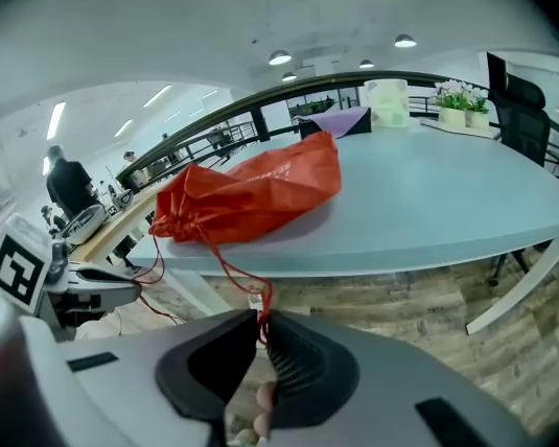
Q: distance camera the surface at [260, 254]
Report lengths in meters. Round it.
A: 0.15 m
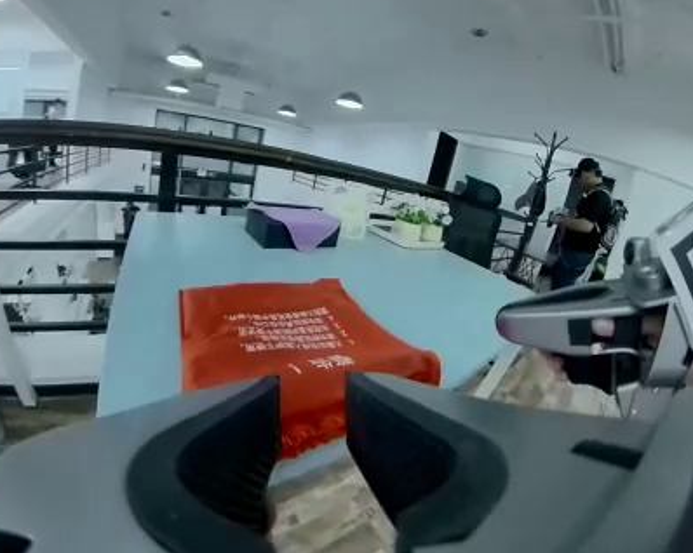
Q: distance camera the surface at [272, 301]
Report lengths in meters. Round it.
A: 0.38 m
